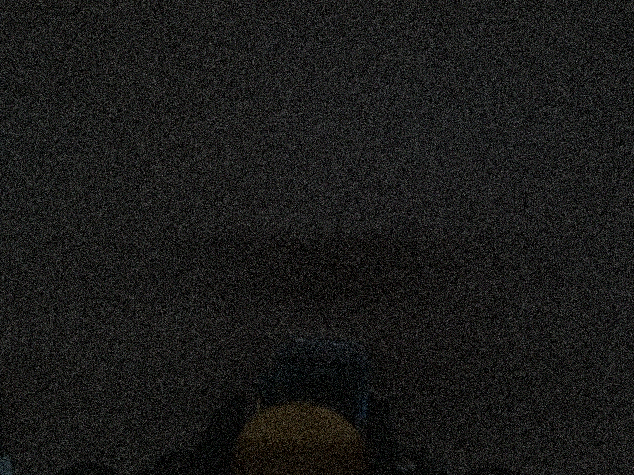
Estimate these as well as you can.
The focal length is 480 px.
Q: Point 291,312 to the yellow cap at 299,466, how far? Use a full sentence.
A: The distance from point 291,312 to the yellow cap at 299,466 is 8.2 centimeters.
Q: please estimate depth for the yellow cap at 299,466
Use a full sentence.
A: The yellow cap at 299,466 is at a depth of 12.8 centimeters.
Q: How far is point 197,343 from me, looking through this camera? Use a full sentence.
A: The estimated depth of point 197,343 from the camera is 20.9 centimeters.
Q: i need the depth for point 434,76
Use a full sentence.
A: By my estimate, point 434,76 is 18.9 centimeters from the camera.
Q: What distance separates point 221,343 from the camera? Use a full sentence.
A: In this image, the depth of point 221,343 is roughly 20.7 centimeters.
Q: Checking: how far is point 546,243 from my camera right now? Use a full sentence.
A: From the viewpoint of this photo, point 546,243 is 19.0 centimeters away.
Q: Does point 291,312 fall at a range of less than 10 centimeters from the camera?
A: No
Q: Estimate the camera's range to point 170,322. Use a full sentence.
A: The estimated depth of point 170,322 from the camera is 20.9 centimeters.
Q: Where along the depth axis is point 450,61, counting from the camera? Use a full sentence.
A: Point 450,61 has a depth from the camera of 18.8 centimeters.
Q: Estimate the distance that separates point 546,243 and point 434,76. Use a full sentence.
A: From point 546,243 to point 434,76 it is 8.1 centimeters.
